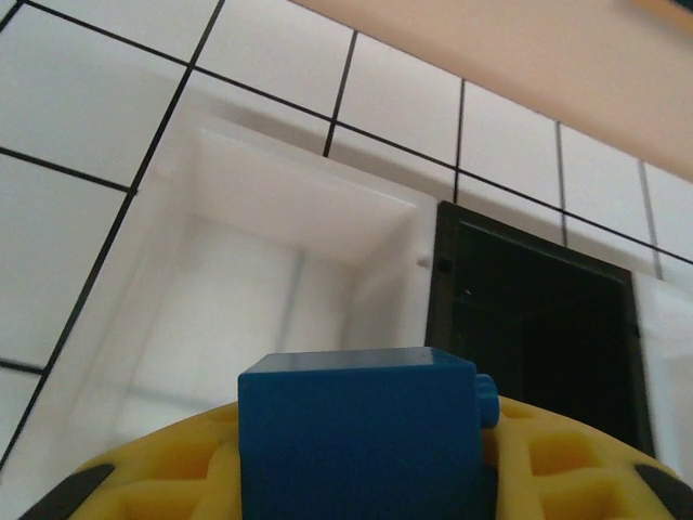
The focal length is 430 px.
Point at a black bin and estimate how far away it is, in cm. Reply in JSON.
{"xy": [539, 313], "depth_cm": 26.7}
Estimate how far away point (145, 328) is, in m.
0.198
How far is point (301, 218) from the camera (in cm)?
21.7
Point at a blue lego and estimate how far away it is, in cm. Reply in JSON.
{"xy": [354, 433], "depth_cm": 5.6}
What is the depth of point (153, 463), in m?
0.063
